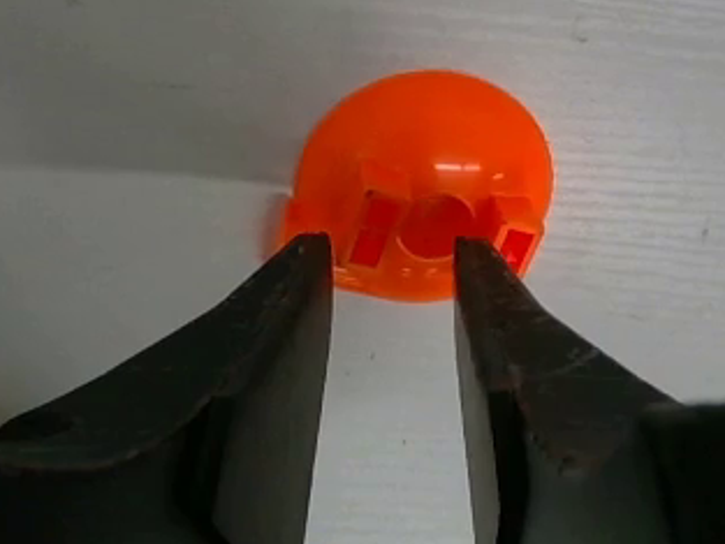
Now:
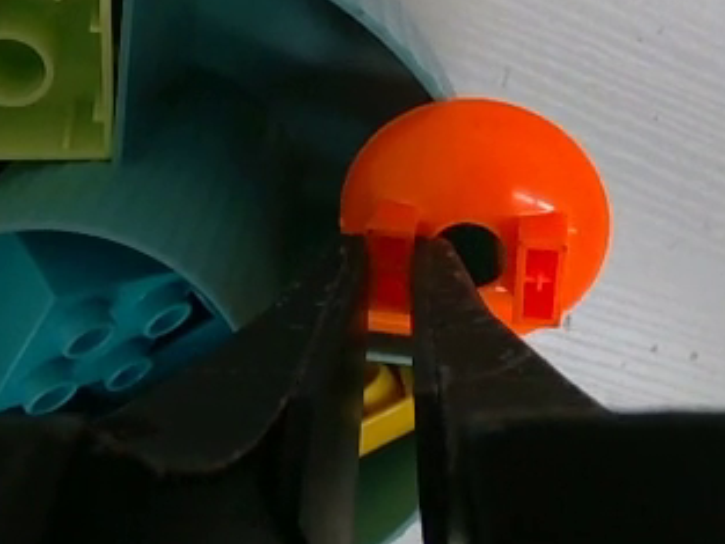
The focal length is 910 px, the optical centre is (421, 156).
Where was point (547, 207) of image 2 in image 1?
moved
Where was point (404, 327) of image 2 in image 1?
on the gripper
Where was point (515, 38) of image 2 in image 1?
hidden
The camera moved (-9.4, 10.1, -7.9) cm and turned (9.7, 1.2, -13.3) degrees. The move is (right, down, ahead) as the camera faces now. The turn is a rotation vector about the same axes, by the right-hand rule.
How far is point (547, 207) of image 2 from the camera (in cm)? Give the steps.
In image 1: it moved, so can't triangulate
Depth ≈ 15.6 cm
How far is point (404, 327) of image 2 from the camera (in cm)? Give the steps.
In image 1: it moves with the camera, so can't triangulate
Depth ≈ 15.2 cm
